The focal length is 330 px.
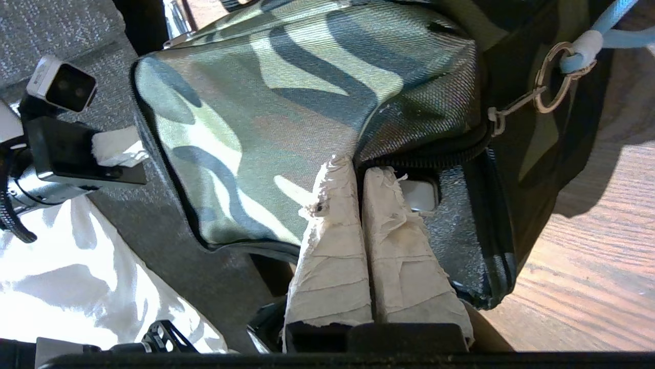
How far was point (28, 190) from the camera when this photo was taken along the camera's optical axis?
0.291m

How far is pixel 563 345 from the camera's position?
40.6cm

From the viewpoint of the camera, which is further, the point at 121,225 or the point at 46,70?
the point at 121,225

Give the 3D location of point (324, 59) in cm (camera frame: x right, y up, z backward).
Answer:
(-0.2, 5.7, -14.7)

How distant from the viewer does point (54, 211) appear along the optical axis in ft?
1.912

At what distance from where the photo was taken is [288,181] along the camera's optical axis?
0.199m

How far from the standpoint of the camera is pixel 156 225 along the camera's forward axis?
0.721 metres

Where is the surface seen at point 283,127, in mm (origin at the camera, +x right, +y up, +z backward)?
(-25, 33, -183)

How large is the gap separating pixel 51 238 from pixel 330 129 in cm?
67.5

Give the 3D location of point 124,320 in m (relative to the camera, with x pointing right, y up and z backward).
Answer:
(-0.457, -0.297, -0.727)

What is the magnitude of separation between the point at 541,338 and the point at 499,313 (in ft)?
0.179

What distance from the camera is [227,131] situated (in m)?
0.210

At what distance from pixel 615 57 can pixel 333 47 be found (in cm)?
21.6

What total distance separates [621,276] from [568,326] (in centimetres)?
11.2

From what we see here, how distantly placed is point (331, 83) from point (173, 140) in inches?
5.96

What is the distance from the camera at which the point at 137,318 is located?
2.451 feet

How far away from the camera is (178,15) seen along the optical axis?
56.9 centimetres

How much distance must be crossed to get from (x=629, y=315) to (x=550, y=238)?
10.1 centimetres

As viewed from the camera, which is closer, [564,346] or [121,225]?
[564,346]

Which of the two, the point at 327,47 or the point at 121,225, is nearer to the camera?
the point at 327,47

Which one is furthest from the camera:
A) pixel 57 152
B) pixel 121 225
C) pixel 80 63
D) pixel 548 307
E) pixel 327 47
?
pixel 121 225

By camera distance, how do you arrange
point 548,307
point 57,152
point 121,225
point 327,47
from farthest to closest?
point 121,225, point 548,307, point 57,152, point 327,47

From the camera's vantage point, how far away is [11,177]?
288mm
